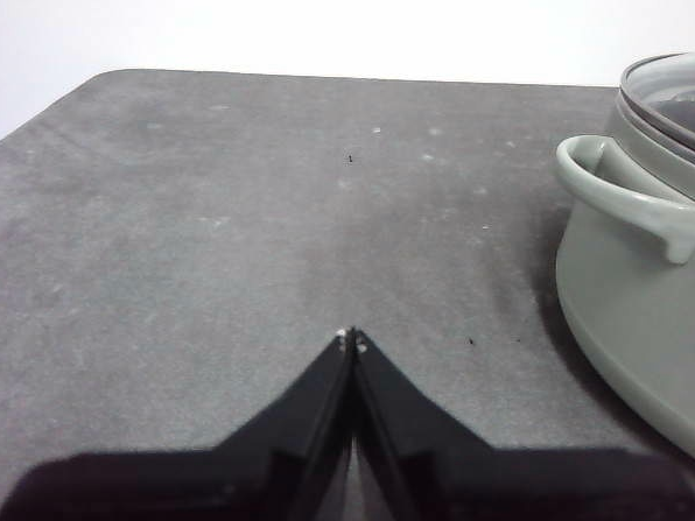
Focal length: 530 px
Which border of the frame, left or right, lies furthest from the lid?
Left
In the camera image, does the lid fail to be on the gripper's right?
No
